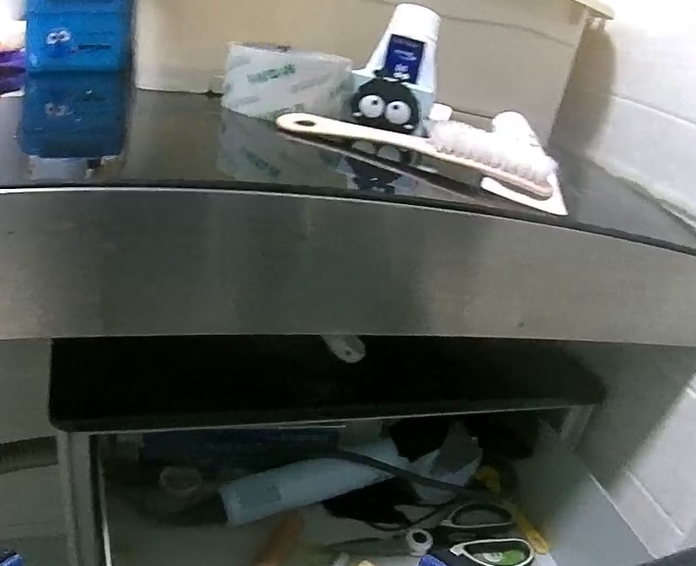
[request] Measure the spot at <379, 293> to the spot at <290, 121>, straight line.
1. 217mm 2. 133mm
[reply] 2
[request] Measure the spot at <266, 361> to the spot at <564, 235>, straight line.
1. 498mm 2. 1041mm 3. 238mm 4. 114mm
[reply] 3
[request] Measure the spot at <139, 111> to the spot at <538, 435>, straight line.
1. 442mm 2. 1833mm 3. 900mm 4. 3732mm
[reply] 1
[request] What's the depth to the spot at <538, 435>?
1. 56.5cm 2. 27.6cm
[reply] 1
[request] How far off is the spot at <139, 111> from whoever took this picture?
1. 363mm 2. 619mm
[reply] 1
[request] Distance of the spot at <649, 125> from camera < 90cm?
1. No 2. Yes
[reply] 2
